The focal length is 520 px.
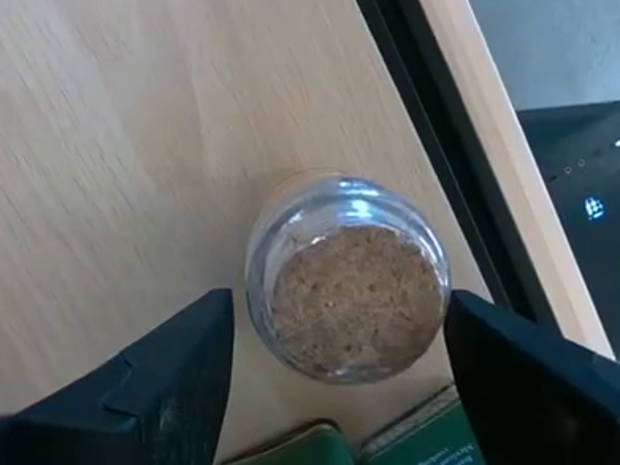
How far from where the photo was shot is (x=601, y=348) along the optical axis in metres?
0.20

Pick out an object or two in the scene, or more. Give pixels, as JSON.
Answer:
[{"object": "cork-topped glass jar", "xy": [349, 299]}]

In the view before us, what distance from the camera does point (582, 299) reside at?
0.19 metres

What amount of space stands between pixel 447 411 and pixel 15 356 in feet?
0.41

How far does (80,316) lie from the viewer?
0.476 ft

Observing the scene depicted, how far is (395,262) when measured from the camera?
90mm

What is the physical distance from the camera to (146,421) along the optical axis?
0.194ft

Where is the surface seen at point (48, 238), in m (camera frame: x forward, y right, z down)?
(0.140, -0.073, 0.002)

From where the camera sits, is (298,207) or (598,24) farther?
(598,24)

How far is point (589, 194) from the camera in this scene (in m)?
0.50

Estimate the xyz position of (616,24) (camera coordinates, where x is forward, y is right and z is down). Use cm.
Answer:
(97.6, 57.9, -39.4)

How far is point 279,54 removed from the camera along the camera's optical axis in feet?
0.45

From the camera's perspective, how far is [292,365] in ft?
0.31

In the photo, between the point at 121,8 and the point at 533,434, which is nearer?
the point at 533,434

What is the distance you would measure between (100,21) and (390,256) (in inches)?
3.93

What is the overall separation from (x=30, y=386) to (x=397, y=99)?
13.4 centimetres

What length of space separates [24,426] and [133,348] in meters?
0.04

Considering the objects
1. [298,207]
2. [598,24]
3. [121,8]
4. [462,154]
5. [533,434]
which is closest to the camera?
[533,434]
